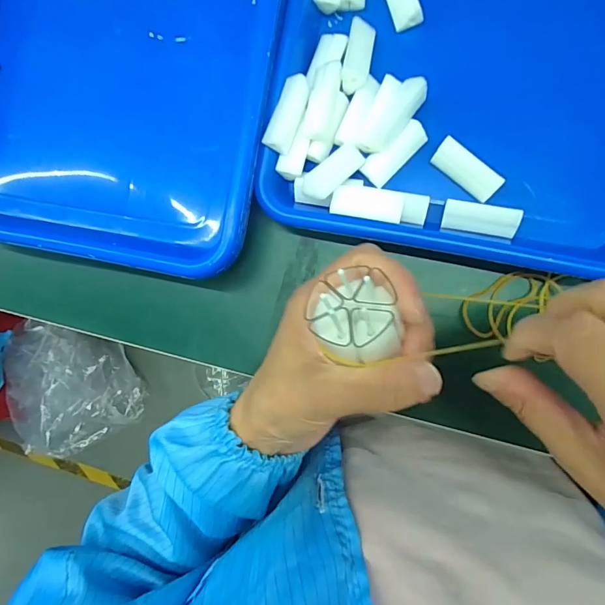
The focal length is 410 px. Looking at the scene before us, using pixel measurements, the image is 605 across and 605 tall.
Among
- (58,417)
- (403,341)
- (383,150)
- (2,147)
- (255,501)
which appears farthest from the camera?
(58,417)

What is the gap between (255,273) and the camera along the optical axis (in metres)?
0.306

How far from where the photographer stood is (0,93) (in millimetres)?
327

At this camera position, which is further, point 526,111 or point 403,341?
point 526,111

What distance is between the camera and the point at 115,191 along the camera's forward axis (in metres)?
0.302

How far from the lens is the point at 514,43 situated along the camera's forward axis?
285 mm

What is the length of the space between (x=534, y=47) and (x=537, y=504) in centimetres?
29.7

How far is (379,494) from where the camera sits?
9.22 inches

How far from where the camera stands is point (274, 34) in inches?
10.28

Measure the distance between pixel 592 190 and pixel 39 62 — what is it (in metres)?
0.412

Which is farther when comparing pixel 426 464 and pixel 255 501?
pixel 426 464

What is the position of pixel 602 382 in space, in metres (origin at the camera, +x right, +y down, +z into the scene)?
(0.107, 0.029, 0.147)

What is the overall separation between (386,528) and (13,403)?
1.035 m

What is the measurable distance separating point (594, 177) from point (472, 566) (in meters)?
0.244

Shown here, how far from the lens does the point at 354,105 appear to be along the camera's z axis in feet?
0.902

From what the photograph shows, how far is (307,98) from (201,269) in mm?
132

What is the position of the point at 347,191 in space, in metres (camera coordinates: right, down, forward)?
(0.029, -0.072, 0.268)

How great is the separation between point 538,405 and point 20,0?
448mm

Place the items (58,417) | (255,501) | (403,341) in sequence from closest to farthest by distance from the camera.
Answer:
(403,341), (255,501), (58,417)

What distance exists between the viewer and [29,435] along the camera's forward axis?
88.8 cm

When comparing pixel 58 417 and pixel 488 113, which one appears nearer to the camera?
pixel 488 113

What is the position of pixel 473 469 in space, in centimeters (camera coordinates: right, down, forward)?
(11.7, 11.4, 28.1)

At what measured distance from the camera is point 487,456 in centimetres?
30.2
